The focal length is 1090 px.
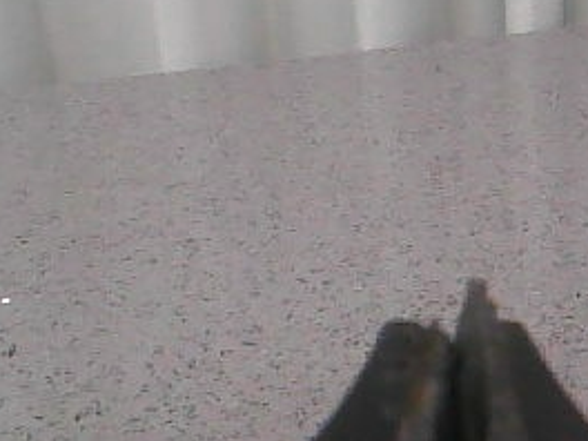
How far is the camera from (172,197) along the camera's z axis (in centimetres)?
56.8

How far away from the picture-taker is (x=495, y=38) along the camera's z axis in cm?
74.9

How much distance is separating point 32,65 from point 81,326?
0.334 m

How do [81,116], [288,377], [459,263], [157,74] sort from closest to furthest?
[288,377]
[459,263]
[81,116]
[157,74]

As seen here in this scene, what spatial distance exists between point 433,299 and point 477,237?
5.5 centimetres

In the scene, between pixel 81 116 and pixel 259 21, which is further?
pixel 259 21

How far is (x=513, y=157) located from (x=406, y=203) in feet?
0.243

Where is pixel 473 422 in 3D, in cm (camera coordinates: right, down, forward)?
(1.7, 1.9, 10.4)

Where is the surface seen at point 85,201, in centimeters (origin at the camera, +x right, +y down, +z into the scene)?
(-10.4, -1.0, 57.6)

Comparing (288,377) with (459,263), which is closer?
(288,377)

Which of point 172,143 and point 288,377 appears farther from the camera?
point 172,143

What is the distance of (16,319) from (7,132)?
0.730 ft

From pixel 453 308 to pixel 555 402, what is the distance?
348 millimetres

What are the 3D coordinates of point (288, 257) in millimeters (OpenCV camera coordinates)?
(-2, 16, 497)

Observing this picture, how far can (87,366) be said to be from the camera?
440 mm

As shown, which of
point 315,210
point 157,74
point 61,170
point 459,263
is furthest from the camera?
point 157,74

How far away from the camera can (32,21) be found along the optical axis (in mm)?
743

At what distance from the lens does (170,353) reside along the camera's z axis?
1.447 ft

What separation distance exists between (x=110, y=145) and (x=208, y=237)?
14.2 cm

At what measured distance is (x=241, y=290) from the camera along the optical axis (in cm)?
47.6

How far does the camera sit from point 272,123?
0.644m

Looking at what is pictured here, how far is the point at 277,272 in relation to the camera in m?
0.486

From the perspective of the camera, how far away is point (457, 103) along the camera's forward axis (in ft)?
2.114
